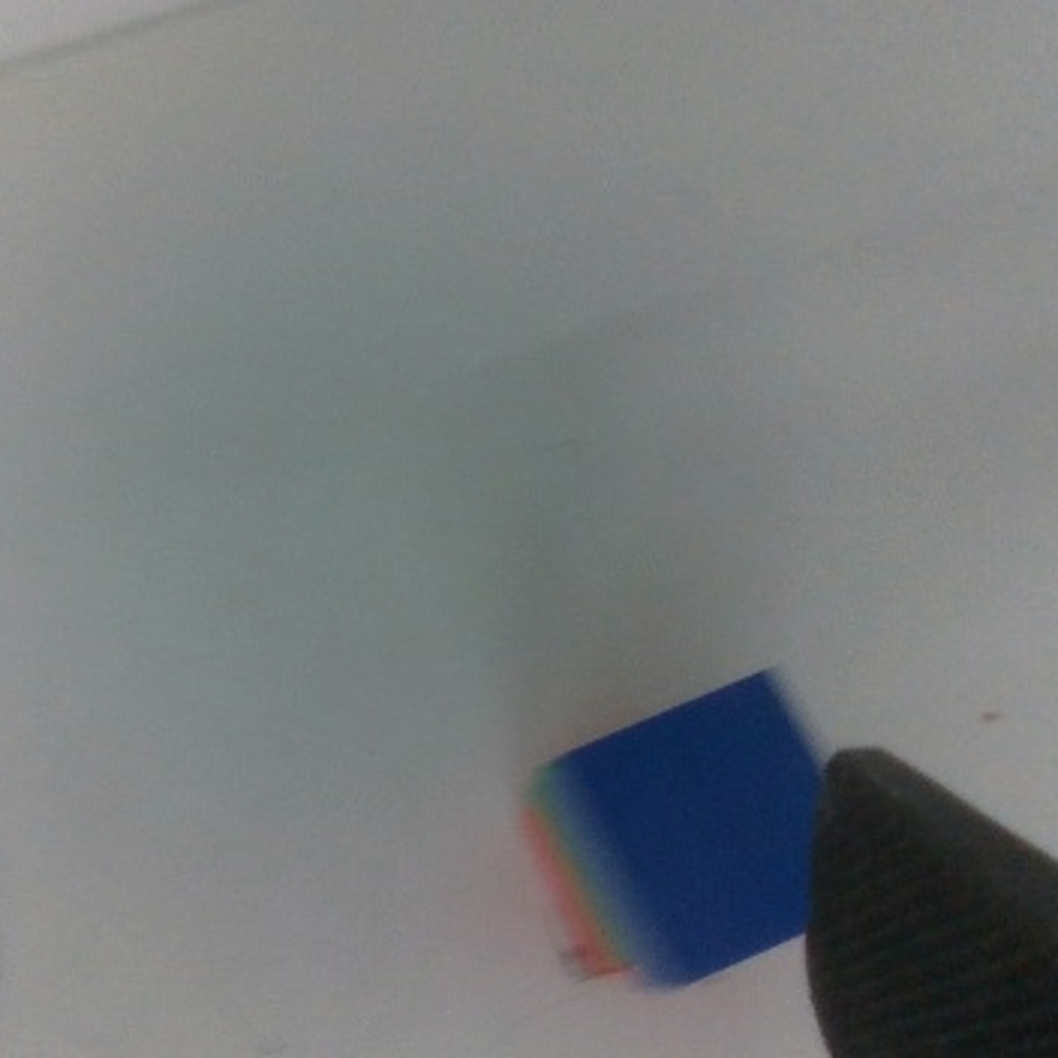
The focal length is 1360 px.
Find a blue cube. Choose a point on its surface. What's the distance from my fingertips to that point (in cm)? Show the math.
Where the fingertips would meet: pixel (398, 872), depth: about 11.9 cm
Blue cube: pixel (692, 852), depth: about 27.2 cm
Ahead = object depth - fingertip depth = 27.2 - 11.9 = 15.3 cm
Right of the fingertips: about 6.4 cm
Down from the fingertips: about 3.6 cm
Distance = sqrt(ahead^2 + right^2 + down^2) = sqrt(15.3^2 + 6.4^2 + 3.6^2) = 17.0 cm
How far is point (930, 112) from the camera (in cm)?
48.9
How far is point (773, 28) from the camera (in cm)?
50.4
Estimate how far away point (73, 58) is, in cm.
51.2
